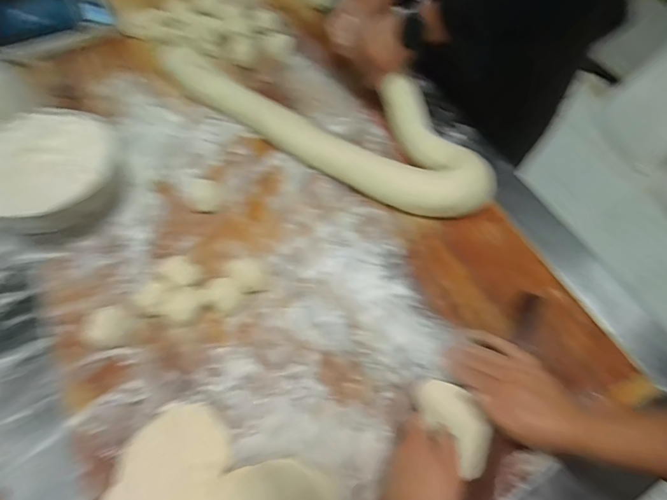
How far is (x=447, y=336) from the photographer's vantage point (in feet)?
1.701

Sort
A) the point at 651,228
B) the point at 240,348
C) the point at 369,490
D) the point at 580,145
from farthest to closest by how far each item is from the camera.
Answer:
the point at 580,145 > the point at 651,228 > the point at 240,348 > the point at 369,490

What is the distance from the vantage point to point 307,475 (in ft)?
1.441

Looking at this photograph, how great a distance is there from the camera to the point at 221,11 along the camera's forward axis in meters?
0.844

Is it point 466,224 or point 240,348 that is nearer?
point 240,348

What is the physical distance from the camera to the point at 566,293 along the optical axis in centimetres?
56.2

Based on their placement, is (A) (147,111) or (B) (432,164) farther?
(A) (147,111)

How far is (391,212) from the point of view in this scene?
24.54 inches

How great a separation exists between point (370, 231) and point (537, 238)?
25.1cm

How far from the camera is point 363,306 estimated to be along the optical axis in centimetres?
54.3

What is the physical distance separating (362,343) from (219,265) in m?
0.224

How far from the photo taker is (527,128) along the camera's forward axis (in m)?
0.994

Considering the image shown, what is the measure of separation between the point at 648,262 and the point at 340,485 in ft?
5.968

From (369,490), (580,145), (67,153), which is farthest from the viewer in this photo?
(580,145)

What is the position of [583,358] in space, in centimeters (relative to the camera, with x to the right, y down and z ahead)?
(32.2, 14.0, 51.8)

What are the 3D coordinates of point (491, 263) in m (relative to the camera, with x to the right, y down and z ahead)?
(0.231, 0.020, 0.587)

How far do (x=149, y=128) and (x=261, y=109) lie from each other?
195mm

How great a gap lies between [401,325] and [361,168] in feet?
0.845

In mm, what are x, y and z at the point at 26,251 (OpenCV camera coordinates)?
(-431, 2, 563)

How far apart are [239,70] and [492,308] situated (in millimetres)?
626

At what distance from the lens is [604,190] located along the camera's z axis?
185.8 centimetres

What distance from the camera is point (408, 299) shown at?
551 mm

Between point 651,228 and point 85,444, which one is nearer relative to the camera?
point 85,444
